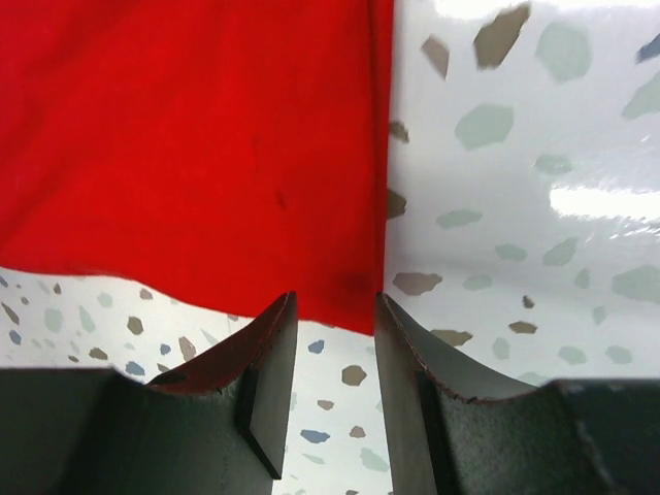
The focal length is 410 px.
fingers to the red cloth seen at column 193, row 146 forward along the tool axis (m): 0.064
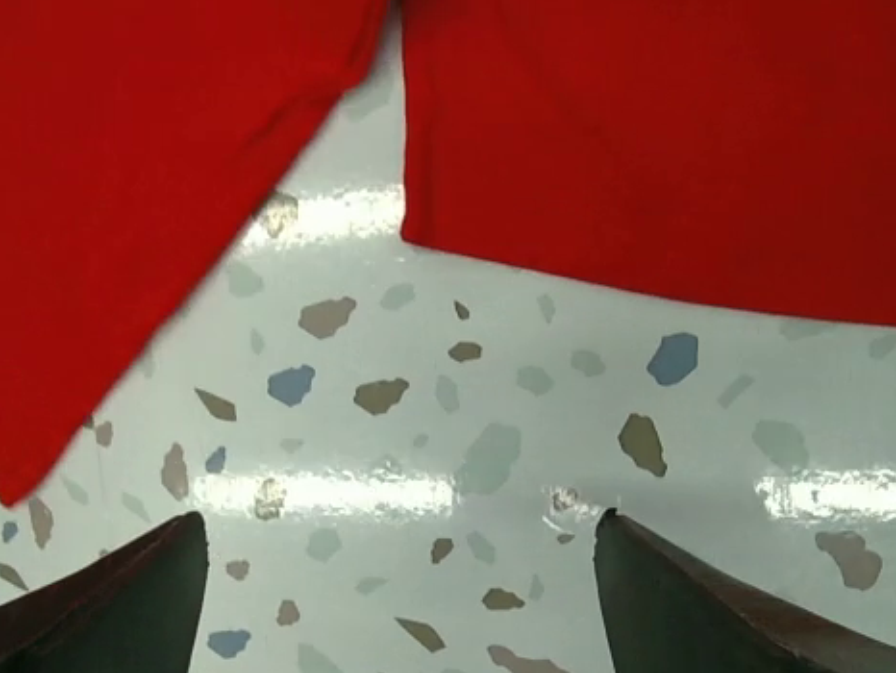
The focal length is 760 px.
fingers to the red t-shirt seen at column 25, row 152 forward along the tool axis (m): 0.171
